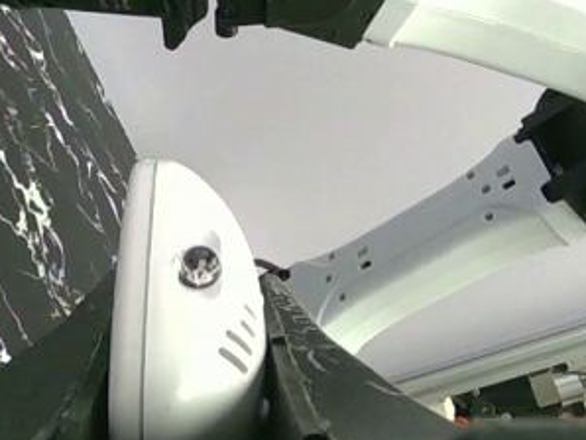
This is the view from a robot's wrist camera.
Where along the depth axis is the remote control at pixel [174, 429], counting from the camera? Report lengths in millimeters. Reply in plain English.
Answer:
The distance from the camera to the remote control at pixel [174, 429] is 87 millimetres.
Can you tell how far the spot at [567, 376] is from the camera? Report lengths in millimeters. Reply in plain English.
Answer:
Looking through the camera, the spot at [567, 376] is about 1088 millimetres away.
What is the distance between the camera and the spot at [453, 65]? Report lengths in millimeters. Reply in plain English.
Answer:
The spot at [453, 65] appears at a camera distance of 805 millimetres.
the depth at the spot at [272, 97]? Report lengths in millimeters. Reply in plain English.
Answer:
The photo places the spot at [272, 97] at a depth of 821 millimetres.
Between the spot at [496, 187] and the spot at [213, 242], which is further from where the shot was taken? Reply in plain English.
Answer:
Between the spot at [213, 242] and the spot at [496, 187], the object deeper in the scene is the spot at [496, 187].
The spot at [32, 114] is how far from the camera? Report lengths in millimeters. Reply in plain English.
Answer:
The spot at [32, 114] has a depth from the camera of 587 millimetres.
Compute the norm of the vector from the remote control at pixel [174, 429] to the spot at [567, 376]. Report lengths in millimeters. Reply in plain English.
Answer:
Going straight from the remote control at pixel [174, 429] to the spot at [567, 376] covers 1086 millimetres.
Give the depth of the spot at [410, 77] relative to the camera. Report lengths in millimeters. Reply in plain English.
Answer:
From the lens, the spot at [410, 77] is about 811 millimetres away.
